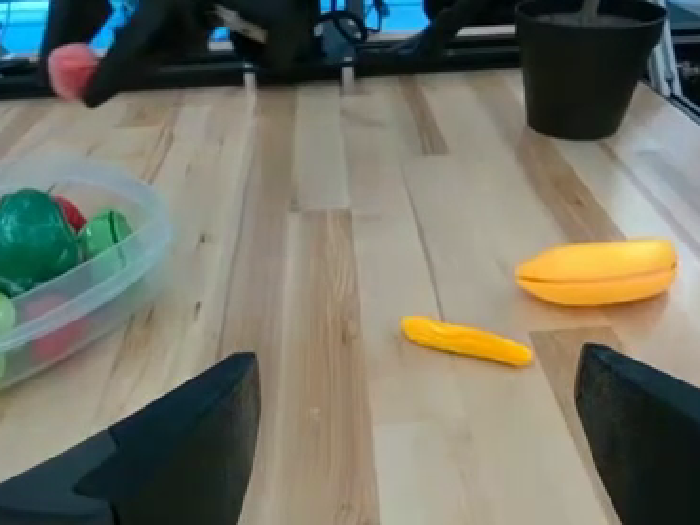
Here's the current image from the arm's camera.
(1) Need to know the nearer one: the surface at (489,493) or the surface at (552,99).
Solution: The surface at (489,493).
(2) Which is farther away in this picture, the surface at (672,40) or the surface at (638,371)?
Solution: The surface at (672,40).
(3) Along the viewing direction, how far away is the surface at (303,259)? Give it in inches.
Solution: 15.6 inches.
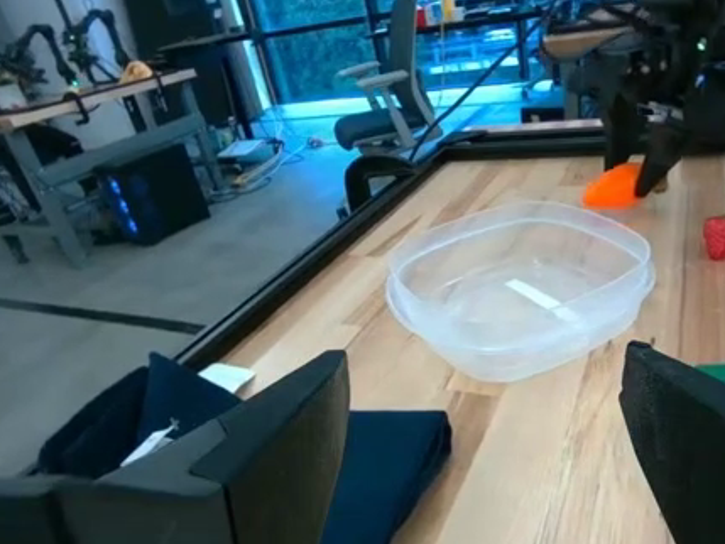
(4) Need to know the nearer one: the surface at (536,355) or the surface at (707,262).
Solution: The surface at (536,355).
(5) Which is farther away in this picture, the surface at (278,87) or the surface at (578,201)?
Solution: The surface at (278,87).
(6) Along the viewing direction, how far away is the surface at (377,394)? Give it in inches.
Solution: 14.0 inches.
